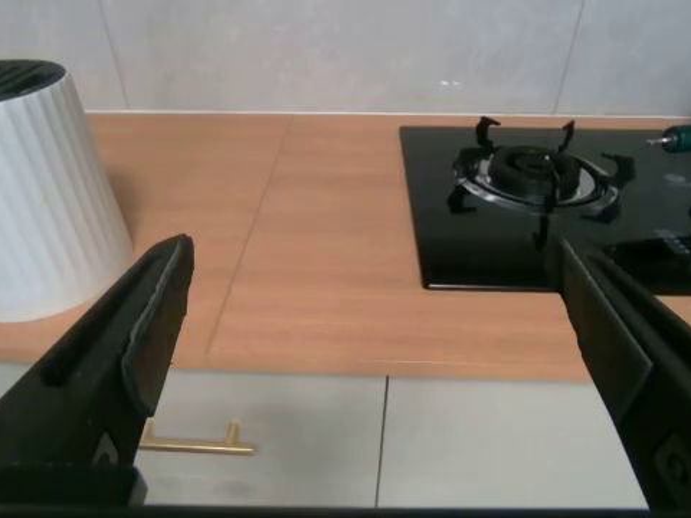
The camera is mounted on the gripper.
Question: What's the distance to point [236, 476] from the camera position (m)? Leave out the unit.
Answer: 0.592

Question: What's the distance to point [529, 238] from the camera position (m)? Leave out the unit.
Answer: 0.497

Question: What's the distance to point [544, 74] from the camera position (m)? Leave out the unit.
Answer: 0.826

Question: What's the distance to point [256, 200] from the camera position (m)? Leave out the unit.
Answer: 0.566

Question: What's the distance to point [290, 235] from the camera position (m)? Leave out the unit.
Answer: 0.507

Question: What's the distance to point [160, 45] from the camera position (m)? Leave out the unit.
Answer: 0.817

